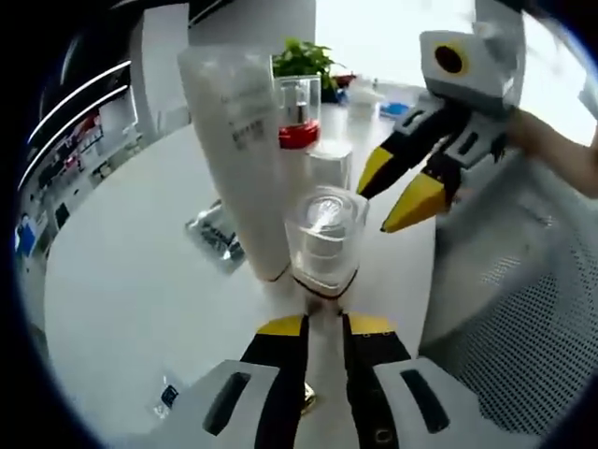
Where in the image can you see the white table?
(121,281)

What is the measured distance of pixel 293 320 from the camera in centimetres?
9.9

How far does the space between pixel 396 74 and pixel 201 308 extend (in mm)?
2249

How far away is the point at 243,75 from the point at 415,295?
0.212 m

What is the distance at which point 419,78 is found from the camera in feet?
4.405

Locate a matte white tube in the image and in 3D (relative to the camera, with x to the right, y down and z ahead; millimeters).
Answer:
(245, 140), at (-33, -41, 79)

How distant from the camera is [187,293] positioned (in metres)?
0.168

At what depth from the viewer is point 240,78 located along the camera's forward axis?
6.4cm

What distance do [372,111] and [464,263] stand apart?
0.668 m

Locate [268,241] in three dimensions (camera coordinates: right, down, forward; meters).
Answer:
(-0.032, 0.007, 0.123)

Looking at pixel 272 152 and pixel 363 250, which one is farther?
pixel 363 250

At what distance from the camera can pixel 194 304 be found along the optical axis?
0.523ft

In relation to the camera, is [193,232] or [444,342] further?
[193,232]

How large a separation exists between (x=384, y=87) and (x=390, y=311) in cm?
209.0

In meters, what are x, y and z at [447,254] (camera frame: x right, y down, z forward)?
(0.152, 0.029, 0.199)

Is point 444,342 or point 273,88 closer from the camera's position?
point 273,88

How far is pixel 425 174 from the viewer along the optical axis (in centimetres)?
11.2

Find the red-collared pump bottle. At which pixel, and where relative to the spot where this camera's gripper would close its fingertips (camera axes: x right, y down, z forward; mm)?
(299, 112), offset (-10, -128, -11)

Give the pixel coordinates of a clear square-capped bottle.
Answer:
(325,243)

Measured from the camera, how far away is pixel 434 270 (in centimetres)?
18.9

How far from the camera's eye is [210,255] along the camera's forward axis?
0.203 meters
